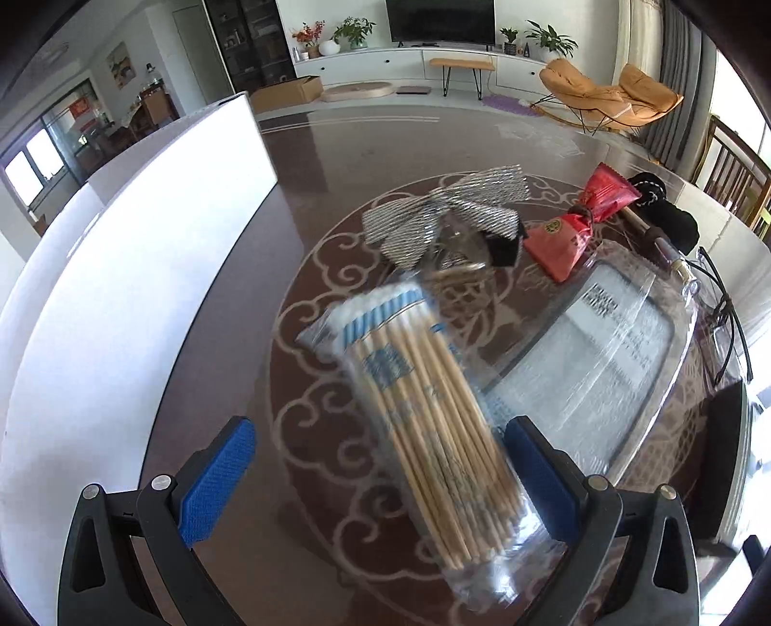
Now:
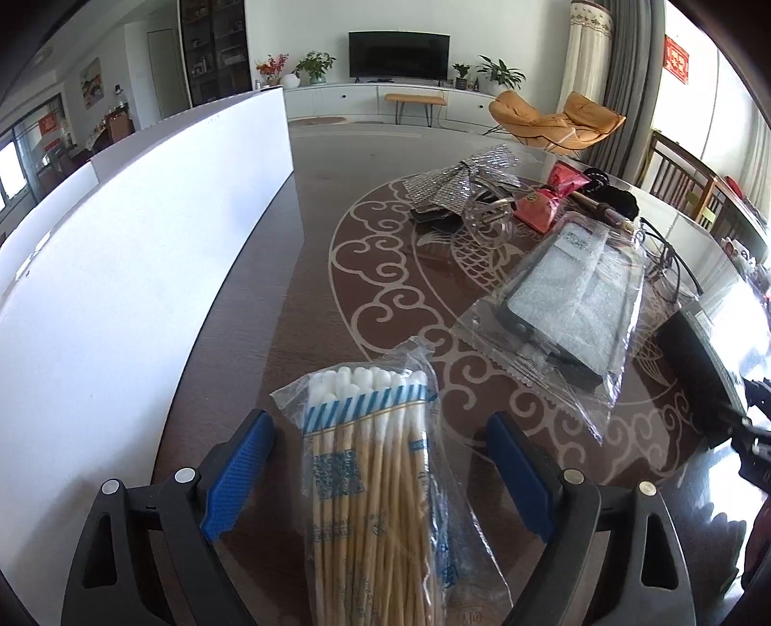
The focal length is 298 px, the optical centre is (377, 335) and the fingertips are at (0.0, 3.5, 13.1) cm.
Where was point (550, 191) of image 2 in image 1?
[580, 218]
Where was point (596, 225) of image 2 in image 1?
[638, 267]
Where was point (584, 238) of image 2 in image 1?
[616, 295]
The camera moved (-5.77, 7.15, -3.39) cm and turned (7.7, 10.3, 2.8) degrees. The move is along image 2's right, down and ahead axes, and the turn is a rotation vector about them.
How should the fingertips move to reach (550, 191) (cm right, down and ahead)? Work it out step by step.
Match in image 1: (580, 218)
Lens distortion: too large to triangulate
Depth ≈ 21.8 cm
Right of the camera ≈ 15.9 cm
Down from the camera ≈ -13.3 cm
Offset = (right, down, depth) − fingertips = (15.9, -13.3, 21.8) − (0.0, 3.5, 13.1) = (15.9, -16.8, 8.7) cm
If I closed now, would that point be between the fingertips? no
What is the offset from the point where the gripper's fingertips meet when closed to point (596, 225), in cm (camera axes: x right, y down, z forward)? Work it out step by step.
Match in image 1: (638, 267)
Lens distortion: too large to triangulate
Depth ≈ 21.0 cm
Right of the camera ≈ 20.7 cm
Down from the camera ≈ -10.3 cm
Offset = (right, down, depth) − fingertips = (20.7, -10.3, 21.0) − (0.0, 3.5, 13.1) = (20.7, -13.8, 7.9) cm
If I closed now, would that point be between the fingertips? no
